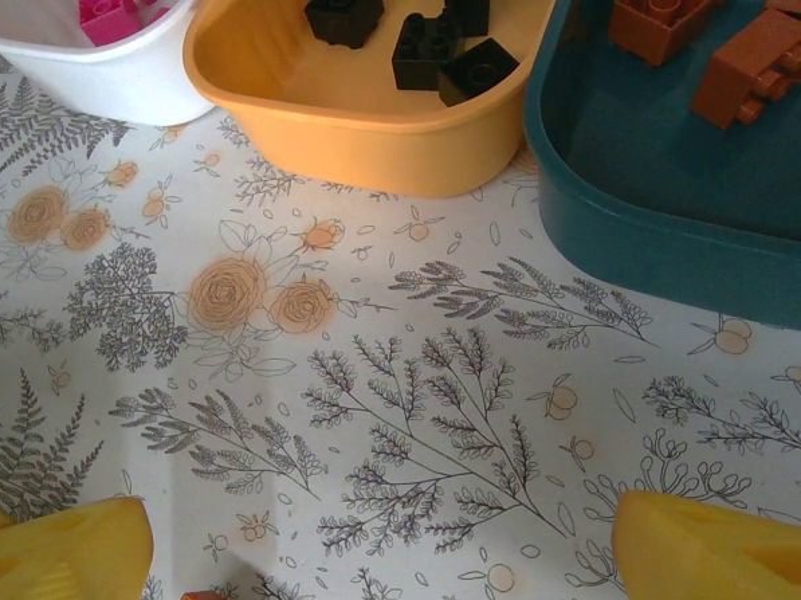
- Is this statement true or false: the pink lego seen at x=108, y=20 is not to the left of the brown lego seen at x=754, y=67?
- false
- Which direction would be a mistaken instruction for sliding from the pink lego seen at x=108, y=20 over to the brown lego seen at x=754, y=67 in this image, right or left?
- left
